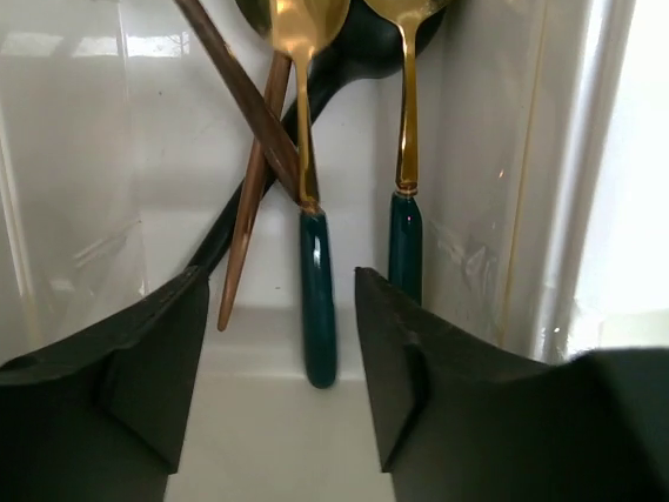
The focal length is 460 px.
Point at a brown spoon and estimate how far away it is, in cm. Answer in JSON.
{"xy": [231, 69], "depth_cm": 15.5}
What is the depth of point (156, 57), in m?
0.174
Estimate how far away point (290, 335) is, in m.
0.206
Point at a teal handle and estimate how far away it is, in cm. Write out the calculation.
Location: (320, 326)
Endpoints: (302, 300), (332, 299)
Apparent size = √((332 − 302)² + (300 − 299)²) = 30 px
Real size ≈ 1.2 cm
Depth = focal length × real size ÷ apparent size = 460 × 1.2 ÷ 30 = 18.4 cm
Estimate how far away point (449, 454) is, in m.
0.063
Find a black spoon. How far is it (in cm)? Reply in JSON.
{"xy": [367, 48], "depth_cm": 14.9}
